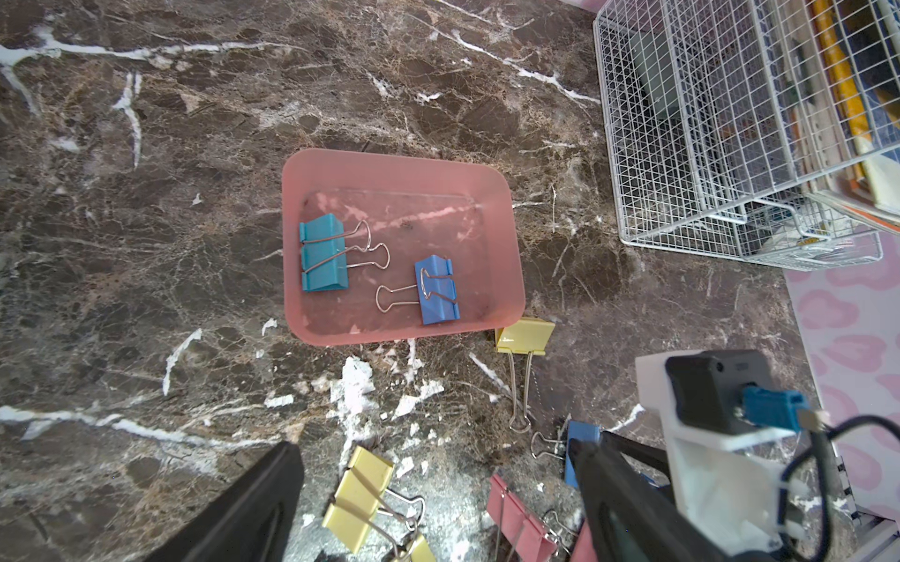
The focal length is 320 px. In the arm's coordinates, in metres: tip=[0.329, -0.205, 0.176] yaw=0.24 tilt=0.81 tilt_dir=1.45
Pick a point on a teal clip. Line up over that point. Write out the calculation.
Teal clip: pixel (322, 254)
Spot straight below the gripper: (366, 409)
Offset right in the picture ≈ -0.042 m
Offset up in the picture ≈ 0.107 m
Picture right, in the arm's axes = (cos(yaw), sin(yaw)) = (cos(0.24), sin(0.24)) = (0.971, 0.238)
Picture up, in the arm's axes = (-sin(yaw), cos(yaw)) = (-0.238, 0.971)
Move = offset right × picture right + offset up × picture up = -0.042 × (0.971, 0.238) + 0.107 × (-0.238, 0.971) = (-0.066, 0.094) m
New position = tip + move = (0.329, -0.205) + (-0.066, 0.094) = (0.263, -0.111) m
Length of the move = √((-0.066)² + 0.094²) = 0.115 m
Lined up before moving (within 0.02 m)? 0.115 ≥ 0.02, so no
